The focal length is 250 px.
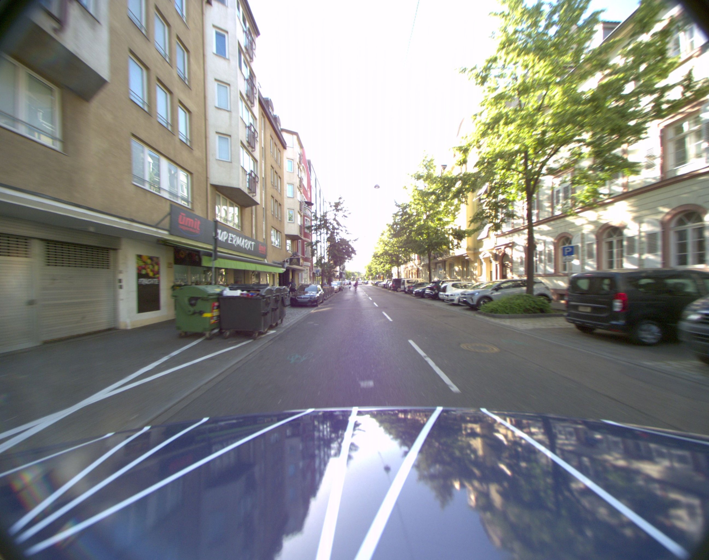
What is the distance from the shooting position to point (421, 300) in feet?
68.8

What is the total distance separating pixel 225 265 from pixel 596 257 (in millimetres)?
17656

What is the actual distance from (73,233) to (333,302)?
1543cm

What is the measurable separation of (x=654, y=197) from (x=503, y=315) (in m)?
7.81

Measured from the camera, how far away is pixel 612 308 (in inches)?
230

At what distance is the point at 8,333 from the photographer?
5.55 meters

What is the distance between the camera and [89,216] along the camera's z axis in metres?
5.81

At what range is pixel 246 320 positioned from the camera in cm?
677

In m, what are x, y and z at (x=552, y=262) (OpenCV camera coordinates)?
(12.26, -1.26, 15.52)

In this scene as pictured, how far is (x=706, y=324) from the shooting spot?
12.7ft

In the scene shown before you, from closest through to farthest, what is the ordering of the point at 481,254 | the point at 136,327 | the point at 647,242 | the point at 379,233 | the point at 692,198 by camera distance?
the point at 136,327, the point at 692,198, the point at 647,242, the point at 481,254, the point at 379,233

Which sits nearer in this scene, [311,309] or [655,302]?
[655,302]

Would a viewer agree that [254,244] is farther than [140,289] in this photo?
Yes

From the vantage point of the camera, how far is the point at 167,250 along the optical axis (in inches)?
384

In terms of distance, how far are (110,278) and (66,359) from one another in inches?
135

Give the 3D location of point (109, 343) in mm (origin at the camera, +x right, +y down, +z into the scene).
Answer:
(-6685, 1651, 6765)

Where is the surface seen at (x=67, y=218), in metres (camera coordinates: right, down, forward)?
(-6.27, -1.40, 5.41)

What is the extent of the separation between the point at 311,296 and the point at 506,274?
16.7m

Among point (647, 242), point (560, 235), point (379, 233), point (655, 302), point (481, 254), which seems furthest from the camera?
point (379, 233)

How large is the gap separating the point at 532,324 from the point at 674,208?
709cm

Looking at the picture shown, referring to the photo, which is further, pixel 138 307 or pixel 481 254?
pixel 481 254

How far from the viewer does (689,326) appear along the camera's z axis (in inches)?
167

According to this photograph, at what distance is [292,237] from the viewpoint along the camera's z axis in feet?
91.4
